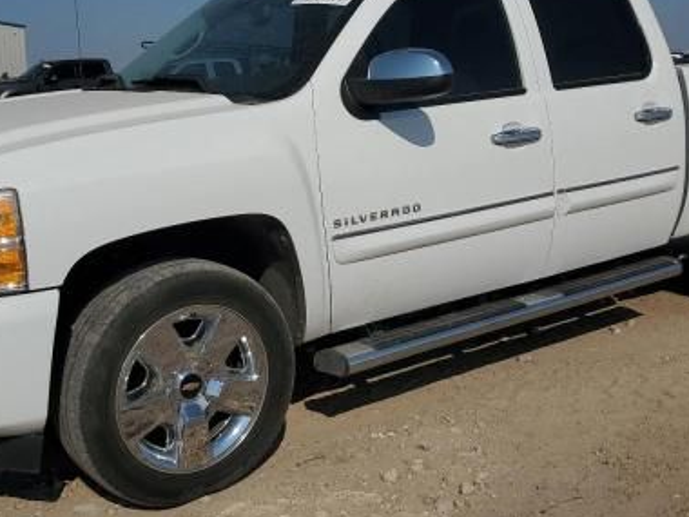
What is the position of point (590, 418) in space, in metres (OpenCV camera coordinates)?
(1.04, 0.67, 4.26)

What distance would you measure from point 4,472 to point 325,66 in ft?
6.47

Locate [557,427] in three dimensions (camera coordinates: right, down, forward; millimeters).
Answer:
(882, 697, 4166)

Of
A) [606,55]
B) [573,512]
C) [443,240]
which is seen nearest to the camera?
[573,512]

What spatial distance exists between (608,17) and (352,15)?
1586 mm

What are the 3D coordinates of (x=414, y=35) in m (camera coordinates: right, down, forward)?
(0.29, -0.93, 4.14)

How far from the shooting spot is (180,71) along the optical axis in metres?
4.29

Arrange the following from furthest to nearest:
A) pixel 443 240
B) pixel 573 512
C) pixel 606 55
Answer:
pixel 606 55 > pixel 443 240 > pixel 573 512

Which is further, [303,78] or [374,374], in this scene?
[374,374]

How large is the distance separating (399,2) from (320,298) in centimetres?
127

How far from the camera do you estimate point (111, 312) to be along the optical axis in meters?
3.20

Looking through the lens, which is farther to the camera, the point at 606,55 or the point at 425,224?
the point at 606,55

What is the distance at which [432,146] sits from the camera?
3.96m

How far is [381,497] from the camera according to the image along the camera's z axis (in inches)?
141

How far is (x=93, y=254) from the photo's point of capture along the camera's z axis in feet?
10.9

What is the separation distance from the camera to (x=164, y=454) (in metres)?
3.44

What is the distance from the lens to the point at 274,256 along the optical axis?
148 inches

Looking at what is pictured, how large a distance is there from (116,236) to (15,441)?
722 mm

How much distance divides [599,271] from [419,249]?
1.65 metres

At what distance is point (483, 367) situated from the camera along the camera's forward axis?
4859mm

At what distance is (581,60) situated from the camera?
15.2 feet

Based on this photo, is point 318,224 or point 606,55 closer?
point 318,224

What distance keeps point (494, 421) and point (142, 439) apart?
1559 millimetres
